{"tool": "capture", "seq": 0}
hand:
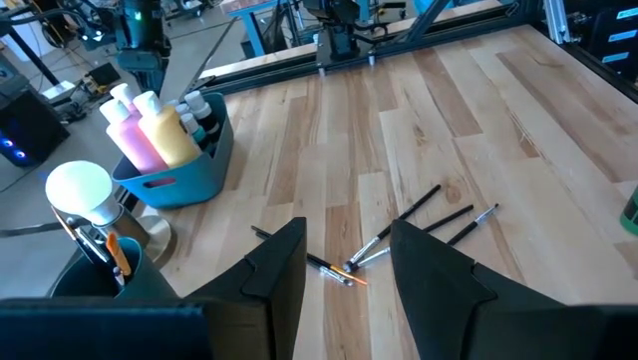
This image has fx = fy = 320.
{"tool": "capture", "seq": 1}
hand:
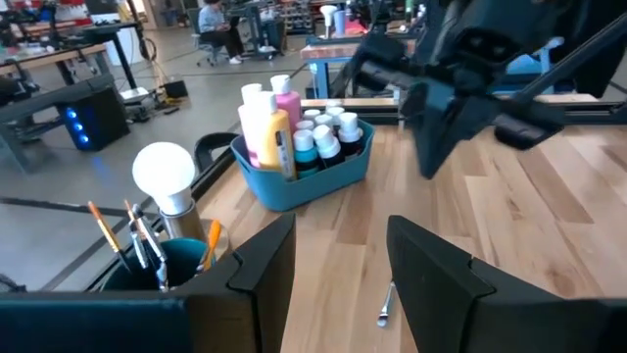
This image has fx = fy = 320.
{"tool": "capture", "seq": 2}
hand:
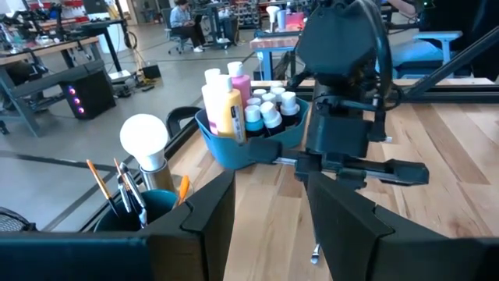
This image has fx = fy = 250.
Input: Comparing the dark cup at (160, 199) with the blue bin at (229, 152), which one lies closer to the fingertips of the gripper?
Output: dark cup
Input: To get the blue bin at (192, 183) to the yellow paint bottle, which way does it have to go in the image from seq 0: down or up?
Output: up
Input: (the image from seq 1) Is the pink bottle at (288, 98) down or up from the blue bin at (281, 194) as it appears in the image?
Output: up
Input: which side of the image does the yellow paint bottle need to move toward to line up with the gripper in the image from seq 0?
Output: right
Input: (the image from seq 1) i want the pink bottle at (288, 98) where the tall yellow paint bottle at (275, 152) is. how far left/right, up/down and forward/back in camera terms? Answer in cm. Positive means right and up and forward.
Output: -1.3, -8.2, -4.3
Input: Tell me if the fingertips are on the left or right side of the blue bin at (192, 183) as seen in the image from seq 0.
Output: right
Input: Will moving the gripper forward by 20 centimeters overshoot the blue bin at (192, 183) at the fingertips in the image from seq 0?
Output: No
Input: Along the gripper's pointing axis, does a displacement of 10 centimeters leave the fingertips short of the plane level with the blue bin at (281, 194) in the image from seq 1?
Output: Yes
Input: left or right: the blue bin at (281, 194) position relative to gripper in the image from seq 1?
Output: left
